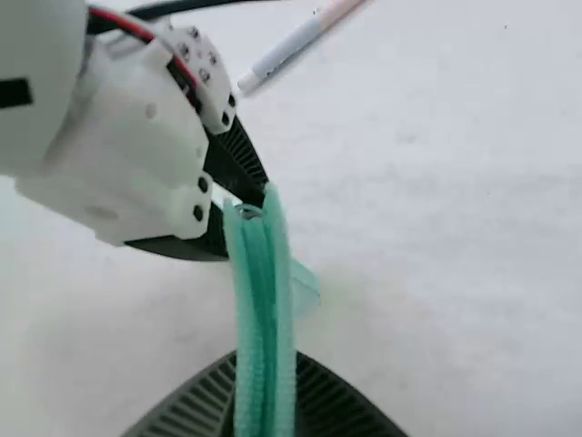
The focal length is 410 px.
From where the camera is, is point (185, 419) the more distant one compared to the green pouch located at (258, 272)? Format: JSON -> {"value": false}
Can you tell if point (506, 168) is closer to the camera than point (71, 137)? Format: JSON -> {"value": false}
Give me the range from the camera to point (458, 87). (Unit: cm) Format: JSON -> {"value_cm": 18.3}
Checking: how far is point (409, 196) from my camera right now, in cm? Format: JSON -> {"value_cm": 18.2}
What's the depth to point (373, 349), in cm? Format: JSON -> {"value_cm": 17.7}
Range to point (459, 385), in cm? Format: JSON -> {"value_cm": 16.3}
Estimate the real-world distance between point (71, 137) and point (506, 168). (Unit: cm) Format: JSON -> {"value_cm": 15.9}
